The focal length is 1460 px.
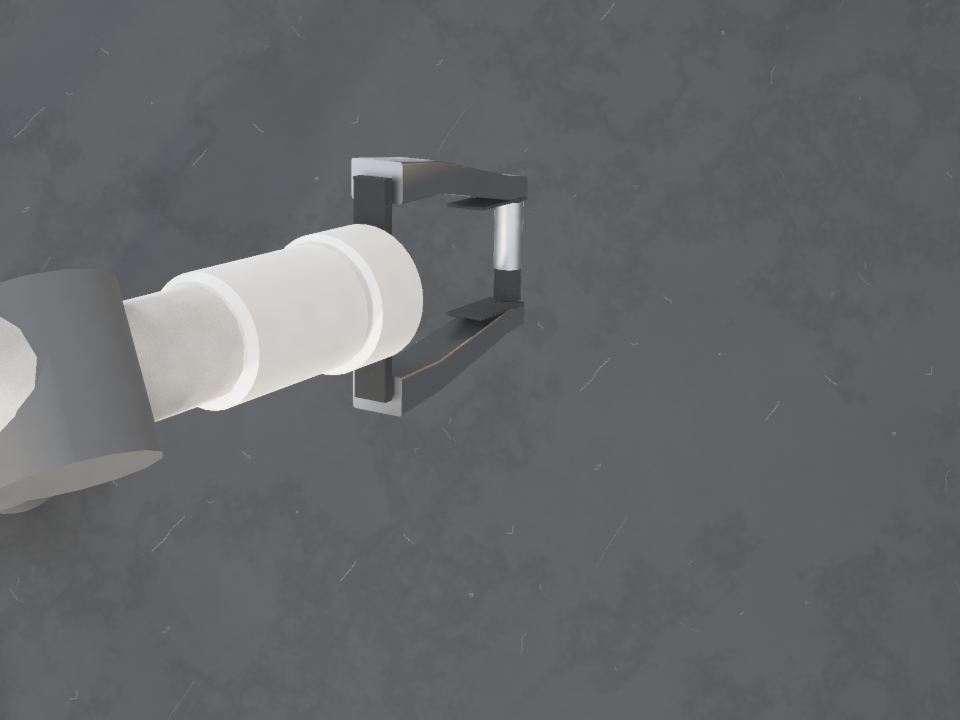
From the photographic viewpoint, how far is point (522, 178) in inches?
27.96

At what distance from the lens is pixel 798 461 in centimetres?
84.9

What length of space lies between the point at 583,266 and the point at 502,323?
0.545 feet

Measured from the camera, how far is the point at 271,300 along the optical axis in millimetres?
538

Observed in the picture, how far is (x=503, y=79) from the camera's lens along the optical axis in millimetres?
887

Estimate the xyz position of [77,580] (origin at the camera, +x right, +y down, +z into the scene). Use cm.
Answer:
(-23.0, 12.6, 83.5)

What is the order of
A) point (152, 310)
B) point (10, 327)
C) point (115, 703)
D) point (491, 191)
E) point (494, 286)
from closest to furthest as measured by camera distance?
point (10, 327), point (152, 310), point (491, 191), point (494, 286), point (115, 703)

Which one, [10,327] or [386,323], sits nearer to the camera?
[10,327]

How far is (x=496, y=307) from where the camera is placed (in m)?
0.717

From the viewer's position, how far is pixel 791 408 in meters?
0.854

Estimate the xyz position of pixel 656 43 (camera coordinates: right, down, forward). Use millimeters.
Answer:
(108, -193, 892)

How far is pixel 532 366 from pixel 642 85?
186mm

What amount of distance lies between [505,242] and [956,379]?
0.308 m

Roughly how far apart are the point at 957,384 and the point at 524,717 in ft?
1.043

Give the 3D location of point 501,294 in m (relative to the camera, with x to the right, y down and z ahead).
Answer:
(0.011, -0.033, 0.728)

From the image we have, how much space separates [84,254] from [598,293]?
1.002 feet

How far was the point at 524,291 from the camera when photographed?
0.865 metres

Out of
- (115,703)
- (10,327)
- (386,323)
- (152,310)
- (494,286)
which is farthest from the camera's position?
(115,703)

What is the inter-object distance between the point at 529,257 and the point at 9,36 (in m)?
0.344

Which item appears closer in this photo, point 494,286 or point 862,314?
point 494,286

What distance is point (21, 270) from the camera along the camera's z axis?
0.865 meters

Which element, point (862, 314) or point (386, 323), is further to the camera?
point (862, 314)

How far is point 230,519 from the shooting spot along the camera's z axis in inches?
33.11
